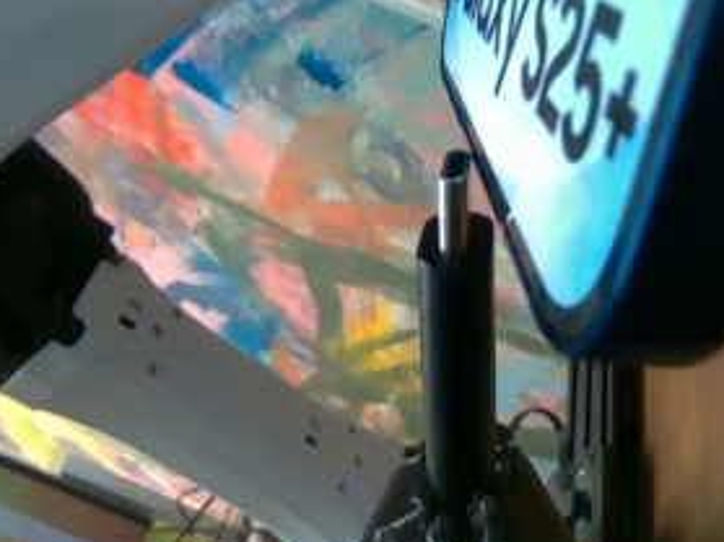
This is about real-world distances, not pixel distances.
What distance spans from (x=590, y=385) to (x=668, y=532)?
0.437 ft

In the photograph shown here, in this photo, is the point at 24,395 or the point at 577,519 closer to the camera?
the point at 24,395

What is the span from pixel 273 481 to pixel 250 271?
3.013 feet

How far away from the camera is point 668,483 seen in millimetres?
499

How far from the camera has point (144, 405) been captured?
379 mm

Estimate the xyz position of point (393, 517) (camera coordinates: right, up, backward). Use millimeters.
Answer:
(3, -23, -79)

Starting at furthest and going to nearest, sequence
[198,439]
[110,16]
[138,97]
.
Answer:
[138,97] → [198,439] → [110,16]

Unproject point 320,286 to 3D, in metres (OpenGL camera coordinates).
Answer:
(-0.060, -0.022, -1.303)

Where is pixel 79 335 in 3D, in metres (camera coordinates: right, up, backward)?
(-0.116, -0.026, -0.363)

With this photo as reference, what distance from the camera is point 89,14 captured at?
0.252 meters

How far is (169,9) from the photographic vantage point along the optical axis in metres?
0.249

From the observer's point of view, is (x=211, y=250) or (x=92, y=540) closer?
(x=211, y=250)

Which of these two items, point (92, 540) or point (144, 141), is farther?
point (92, 540)

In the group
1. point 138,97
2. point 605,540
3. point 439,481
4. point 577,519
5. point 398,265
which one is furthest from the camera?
point 398,265

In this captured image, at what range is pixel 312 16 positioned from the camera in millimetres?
920

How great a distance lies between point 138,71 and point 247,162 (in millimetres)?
178

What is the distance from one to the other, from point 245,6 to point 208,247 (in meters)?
0.454

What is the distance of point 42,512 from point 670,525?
1591 millimetres

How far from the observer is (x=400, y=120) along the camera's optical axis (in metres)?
1.011

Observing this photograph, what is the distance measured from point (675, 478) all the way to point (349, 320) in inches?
35.21

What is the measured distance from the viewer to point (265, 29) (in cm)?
94.8

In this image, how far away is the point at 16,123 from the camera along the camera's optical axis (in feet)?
0.925

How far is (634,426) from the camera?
0.550m
